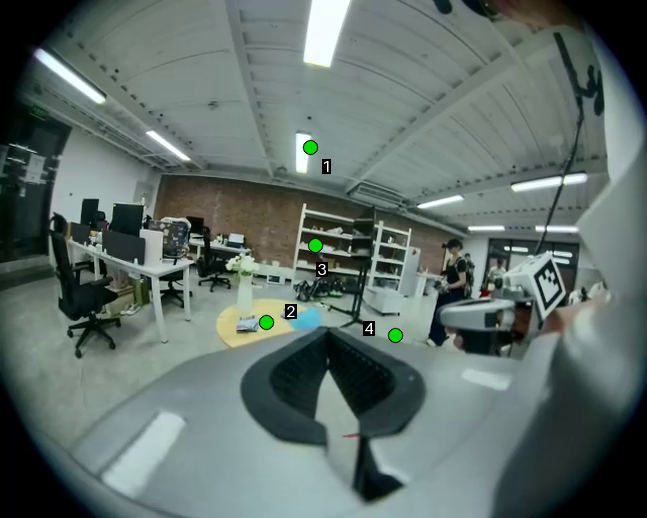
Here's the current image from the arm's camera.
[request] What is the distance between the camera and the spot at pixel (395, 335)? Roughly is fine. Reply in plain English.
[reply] The camera sees the spot at pixel (395, 335) at a depth of 2.1 m.
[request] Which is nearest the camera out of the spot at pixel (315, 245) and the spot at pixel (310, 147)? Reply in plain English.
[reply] In this photo, of the spot at pixel (315, 245) and the spot at pixel (310, 147), the one closer to the camera is the spot at pixel (310, 147).
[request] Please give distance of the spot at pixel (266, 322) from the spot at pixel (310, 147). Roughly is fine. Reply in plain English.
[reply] In the real scene, the spot at pixel (266, 322) and the spot at pixel (310, 147) are separated by 2.9 m, point to point.
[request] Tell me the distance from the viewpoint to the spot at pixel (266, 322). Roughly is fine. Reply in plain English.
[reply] In this image, the depth of the spot at pixel (266, 322) is roughly 0.8 m.
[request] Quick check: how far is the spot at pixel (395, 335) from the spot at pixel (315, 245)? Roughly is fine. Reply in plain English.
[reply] Going straight from the spot at pixel (395, 335) to the spot at pixel (315, 245) covers 2.5 m.
